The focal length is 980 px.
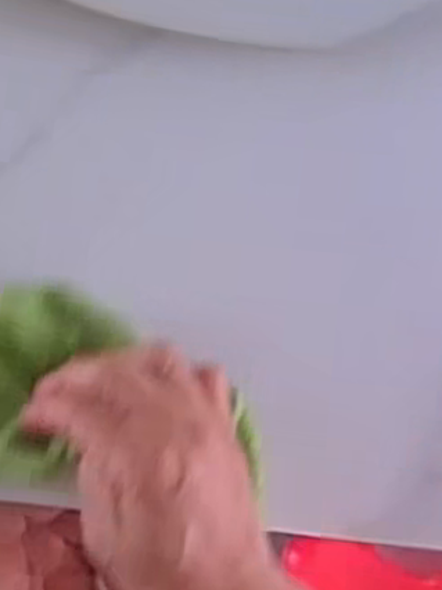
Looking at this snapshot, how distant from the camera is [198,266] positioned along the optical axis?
502mm

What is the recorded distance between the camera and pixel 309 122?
498 millimetres

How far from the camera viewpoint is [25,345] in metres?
0.47

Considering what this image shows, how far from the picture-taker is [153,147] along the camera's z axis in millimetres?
499

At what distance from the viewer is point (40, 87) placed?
49.5cm

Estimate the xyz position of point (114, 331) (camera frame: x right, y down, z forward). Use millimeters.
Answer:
(-52, 17, 478)

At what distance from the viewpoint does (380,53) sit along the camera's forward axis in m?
0.49

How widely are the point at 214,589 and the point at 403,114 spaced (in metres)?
0.24

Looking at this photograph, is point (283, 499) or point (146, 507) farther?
point (283, 499)

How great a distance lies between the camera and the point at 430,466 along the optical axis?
478 mm

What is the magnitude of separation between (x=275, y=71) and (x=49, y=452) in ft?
0.72

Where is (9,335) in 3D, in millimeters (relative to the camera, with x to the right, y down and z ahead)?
(-101, 19, 470)

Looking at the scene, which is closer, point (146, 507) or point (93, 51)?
point (146, 507)

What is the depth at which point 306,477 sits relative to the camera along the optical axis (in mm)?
487

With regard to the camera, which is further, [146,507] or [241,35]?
[241,35]

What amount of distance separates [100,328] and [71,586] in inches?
5.19

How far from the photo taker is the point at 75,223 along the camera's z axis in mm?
497

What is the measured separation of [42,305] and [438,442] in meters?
0.20

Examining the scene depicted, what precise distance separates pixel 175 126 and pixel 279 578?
8.80 inches

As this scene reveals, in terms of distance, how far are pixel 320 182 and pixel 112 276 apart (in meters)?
0.12

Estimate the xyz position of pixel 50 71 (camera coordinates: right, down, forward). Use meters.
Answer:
(-0.088, -0.115, 0.496)
